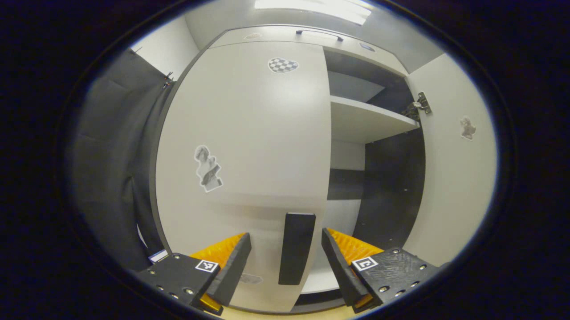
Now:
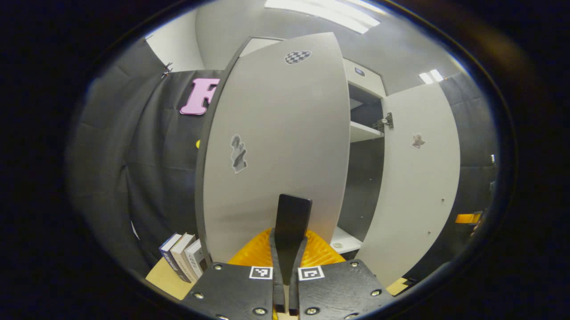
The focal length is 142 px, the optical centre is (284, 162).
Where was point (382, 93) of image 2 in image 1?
[403, 71]
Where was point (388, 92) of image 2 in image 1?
[410, 70]
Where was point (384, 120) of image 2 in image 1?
[416, 103]
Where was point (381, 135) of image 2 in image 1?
[417, 125]
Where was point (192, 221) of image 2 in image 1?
hidden
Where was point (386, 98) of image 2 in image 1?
[410, 76]
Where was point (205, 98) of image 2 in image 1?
hidden
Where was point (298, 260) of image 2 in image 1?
on the gripper
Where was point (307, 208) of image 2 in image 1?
moved
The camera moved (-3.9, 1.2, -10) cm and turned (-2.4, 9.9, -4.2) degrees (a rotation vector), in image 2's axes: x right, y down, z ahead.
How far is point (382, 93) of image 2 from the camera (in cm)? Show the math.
Same point in image 1: (403, 71)
Lens distortion: too large to triangulate
Estimated depth ≈ 28.1 cm
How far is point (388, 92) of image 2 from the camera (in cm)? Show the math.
Same point in image 1: (410, 70)
Lens distortion: too large to triangulate
Estimated depth ≈ 28.5 cm
